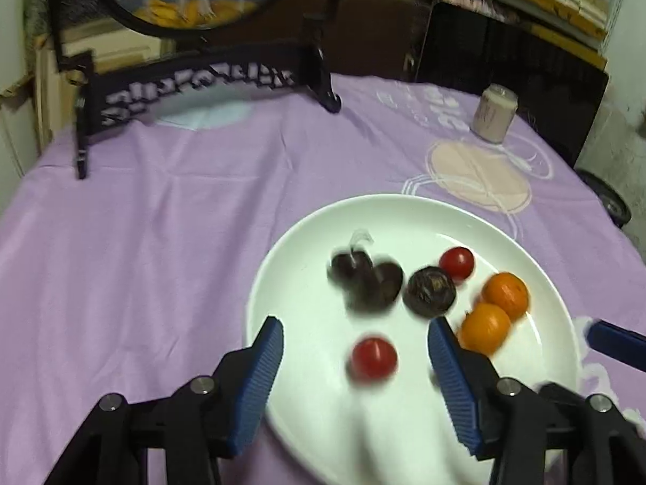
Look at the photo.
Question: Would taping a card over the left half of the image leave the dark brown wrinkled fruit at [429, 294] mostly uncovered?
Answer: yes

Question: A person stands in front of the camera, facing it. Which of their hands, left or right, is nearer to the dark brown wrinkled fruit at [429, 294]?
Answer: left

